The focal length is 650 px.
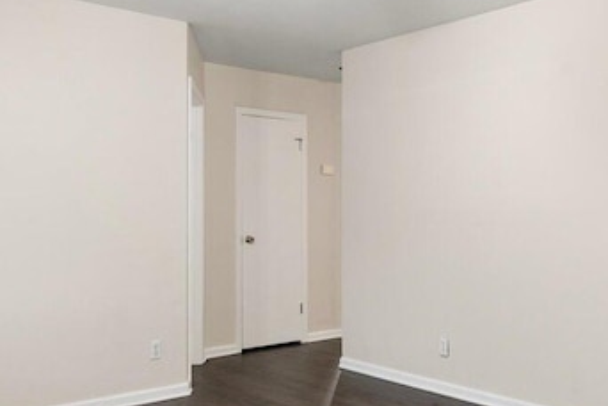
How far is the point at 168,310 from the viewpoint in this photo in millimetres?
4632

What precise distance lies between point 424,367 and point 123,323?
2.08 m

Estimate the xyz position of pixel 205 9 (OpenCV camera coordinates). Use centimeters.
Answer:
(-61, -123, 437)

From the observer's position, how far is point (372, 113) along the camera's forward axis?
515 centimetres

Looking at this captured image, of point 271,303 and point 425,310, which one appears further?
point 271,303

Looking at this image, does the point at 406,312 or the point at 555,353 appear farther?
the point at 406,312

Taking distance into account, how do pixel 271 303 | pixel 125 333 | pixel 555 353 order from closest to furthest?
pixel 555 353, pixel 125 333, pixel 271 303

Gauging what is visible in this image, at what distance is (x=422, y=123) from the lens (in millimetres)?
4713

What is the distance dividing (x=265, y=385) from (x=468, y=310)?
1.61 metres

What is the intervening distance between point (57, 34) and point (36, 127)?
59 cm

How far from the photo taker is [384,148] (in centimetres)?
502

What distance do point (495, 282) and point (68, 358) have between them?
273cm

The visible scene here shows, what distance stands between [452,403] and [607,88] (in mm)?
2220

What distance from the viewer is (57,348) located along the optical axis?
4.18 meters

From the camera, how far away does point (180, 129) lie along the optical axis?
4.75 m

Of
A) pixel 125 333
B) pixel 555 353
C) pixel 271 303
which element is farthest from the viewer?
pixel 271 303

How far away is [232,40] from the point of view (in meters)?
5.12

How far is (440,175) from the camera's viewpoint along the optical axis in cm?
456

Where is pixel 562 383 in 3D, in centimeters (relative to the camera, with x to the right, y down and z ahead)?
(154, 107, 369)

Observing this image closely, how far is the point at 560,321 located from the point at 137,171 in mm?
2890

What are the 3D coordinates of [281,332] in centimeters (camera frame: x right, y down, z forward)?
(-20, 124, 628)

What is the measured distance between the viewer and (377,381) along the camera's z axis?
15.9 feet
